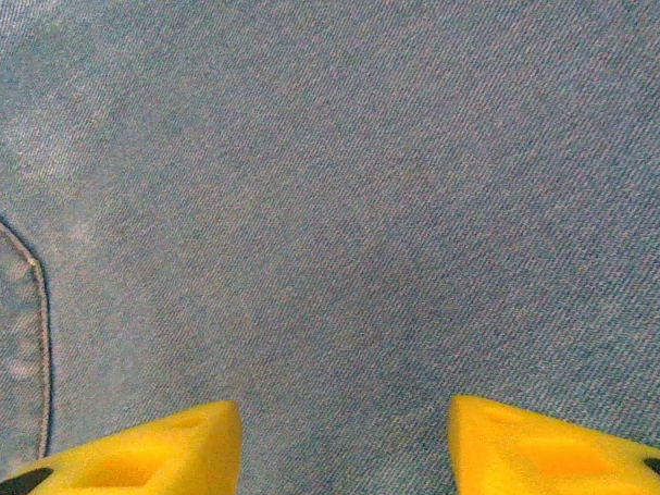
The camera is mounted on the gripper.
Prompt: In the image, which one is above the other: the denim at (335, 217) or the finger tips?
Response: the denim at (335, 217)

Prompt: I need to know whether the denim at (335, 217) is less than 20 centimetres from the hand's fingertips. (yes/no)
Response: yes

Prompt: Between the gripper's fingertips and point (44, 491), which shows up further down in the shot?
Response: point (44, 491)

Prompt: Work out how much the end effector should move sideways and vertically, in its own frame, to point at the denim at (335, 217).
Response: left: 0.2 centimetres, up: 2.6 centimetres

